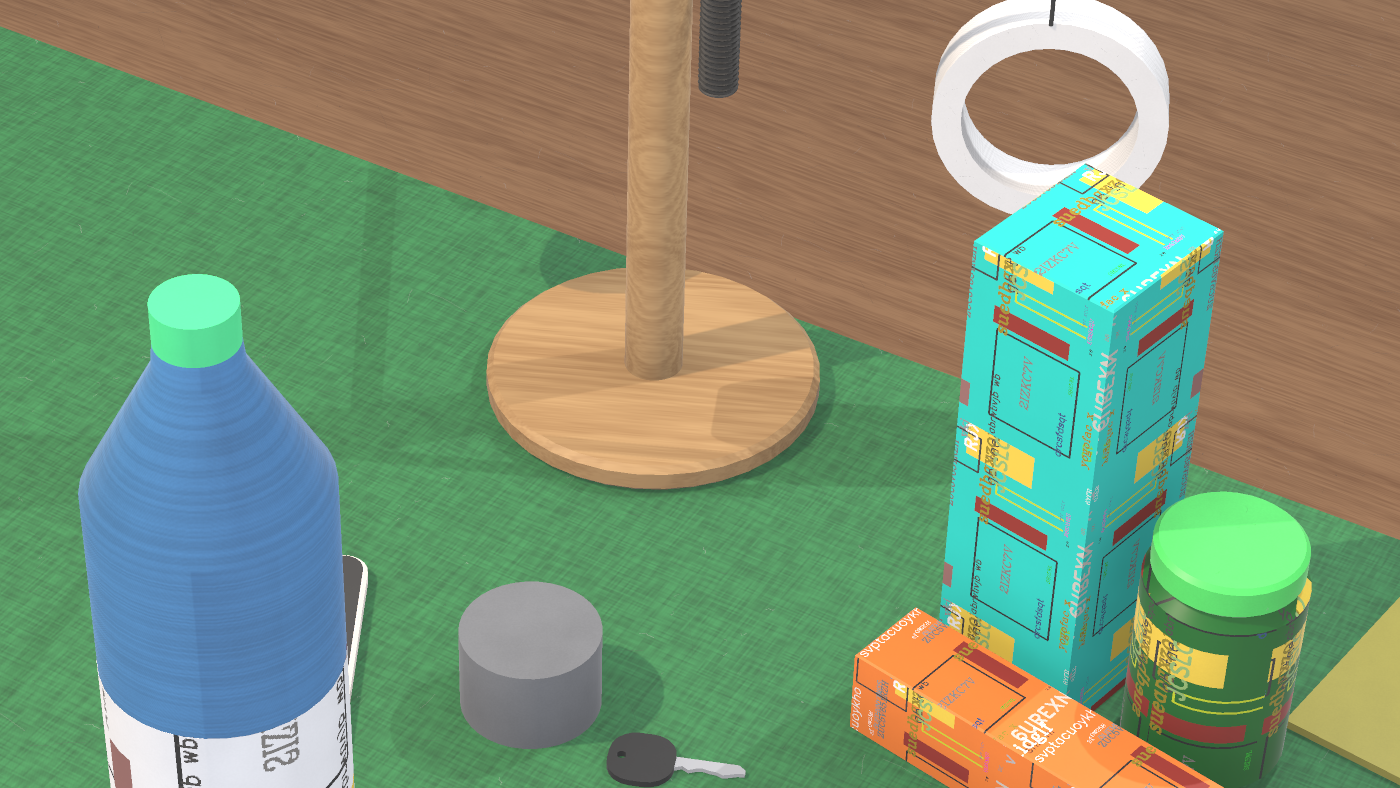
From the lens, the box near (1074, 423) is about 1.35 metres away.
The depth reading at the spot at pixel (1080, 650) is 1.42 metres.
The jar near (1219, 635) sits 1.36 metres from the camera.
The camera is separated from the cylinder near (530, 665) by 1.41 metres.
